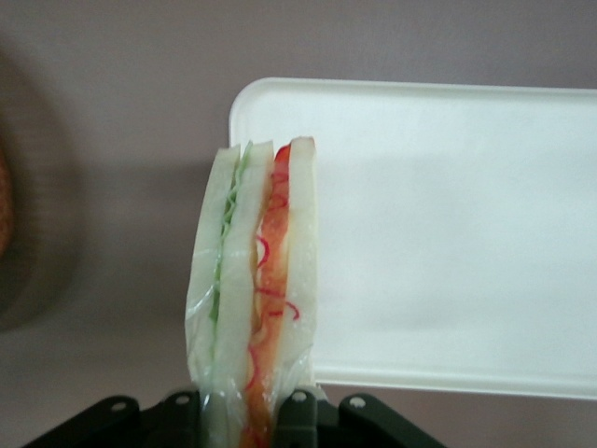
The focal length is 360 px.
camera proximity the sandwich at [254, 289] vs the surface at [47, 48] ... sandwich at [254, 289]
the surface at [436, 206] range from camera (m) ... 0.312
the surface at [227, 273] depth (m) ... 0.128
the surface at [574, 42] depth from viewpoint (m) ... 0.275
